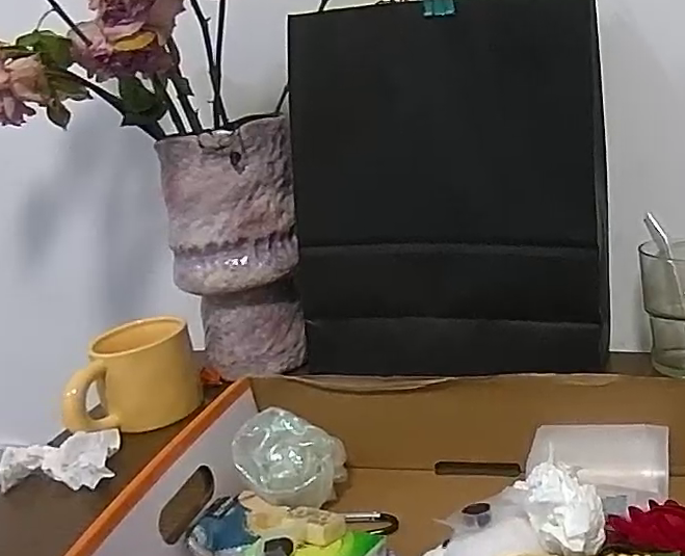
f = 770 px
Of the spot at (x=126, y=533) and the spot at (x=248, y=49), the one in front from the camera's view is the spot at (x=126, y=533).
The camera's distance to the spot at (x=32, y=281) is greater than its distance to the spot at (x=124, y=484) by 0.395 m.
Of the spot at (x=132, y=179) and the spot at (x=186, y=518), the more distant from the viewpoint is the spot at (x=132, y=179).
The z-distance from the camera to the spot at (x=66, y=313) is 0.963 m.
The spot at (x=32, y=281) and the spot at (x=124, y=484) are 0.490 m apart.
